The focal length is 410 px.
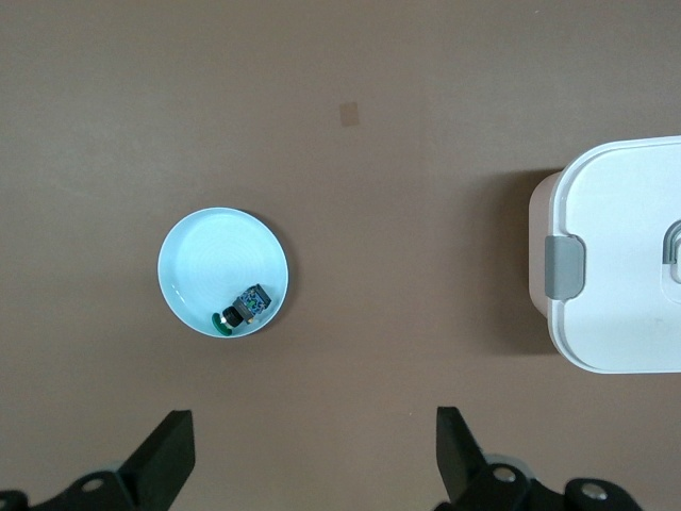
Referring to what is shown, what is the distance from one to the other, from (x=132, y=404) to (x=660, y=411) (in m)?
0.778

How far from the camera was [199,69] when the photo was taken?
0.547 m

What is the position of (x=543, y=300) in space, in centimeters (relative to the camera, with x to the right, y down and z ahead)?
(22.6, 4.6, 46.5)

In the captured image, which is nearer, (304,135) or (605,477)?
(304,135)

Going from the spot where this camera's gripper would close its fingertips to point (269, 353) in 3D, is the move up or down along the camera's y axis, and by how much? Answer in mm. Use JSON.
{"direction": "down", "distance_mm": 76}

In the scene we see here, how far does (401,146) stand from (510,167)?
0.146 meters

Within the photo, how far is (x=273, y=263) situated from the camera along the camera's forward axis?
58.0 centimetres

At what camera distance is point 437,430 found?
0.147 metres

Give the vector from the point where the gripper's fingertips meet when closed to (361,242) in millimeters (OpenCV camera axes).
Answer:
(34, -87, 406)

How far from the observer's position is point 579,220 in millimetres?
402

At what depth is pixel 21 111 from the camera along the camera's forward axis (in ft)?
1.871

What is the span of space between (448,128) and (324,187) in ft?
0.596

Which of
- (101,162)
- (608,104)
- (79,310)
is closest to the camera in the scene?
(608,104)

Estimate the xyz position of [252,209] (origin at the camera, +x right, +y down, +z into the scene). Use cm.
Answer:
(-12.6, -7.1, 57.2)

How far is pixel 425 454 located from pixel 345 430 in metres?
0.125

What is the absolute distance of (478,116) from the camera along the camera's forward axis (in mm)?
534

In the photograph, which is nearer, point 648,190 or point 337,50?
point 648,190

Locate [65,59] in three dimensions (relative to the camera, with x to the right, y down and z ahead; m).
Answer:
(-0.378, -0.273, 0.556)

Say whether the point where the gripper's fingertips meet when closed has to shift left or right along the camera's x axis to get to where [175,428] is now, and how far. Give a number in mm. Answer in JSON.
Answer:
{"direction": "left", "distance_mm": 45}

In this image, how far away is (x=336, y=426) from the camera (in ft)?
2.025

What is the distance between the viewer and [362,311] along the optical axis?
586 millimetres

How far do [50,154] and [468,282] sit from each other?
614mm

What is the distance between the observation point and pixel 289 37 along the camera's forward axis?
0.533 metres

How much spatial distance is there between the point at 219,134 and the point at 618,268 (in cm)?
50.1

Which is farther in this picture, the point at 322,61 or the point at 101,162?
the point at 101,162

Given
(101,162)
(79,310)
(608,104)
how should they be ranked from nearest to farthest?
1. (608,104)
2. (101,162)
3. (79,310)

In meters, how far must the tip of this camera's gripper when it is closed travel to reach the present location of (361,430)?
0.493
